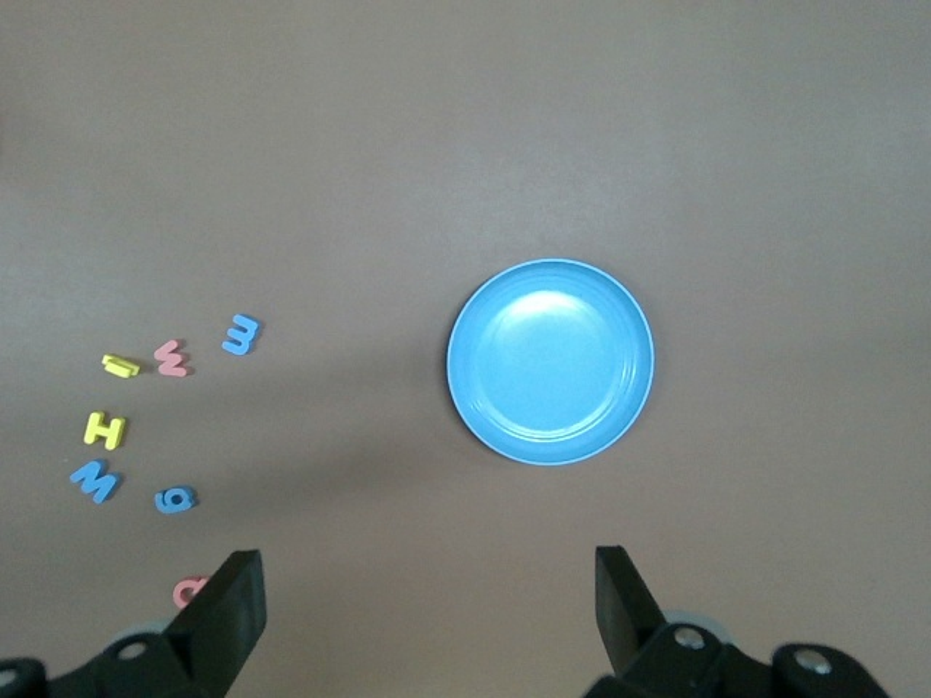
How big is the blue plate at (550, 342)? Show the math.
Actual size ≈ 19.8 cm
Opposite edges: (447, 362), (653, 362)
Size in the image = 653 - 447 = 206 px
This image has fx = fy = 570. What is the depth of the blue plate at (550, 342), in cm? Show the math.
Distance = focal length * actual size / size in the image = 570 * 19.8 / 206 = 54.8 cm
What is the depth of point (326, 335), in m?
0.544
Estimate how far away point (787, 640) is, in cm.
60.7
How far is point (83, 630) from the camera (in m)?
0.566
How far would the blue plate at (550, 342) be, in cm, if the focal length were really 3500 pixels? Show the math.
Distance = focal length * actual size / size in the image = 3500 * 19.8 / 206 = 336.4 cm
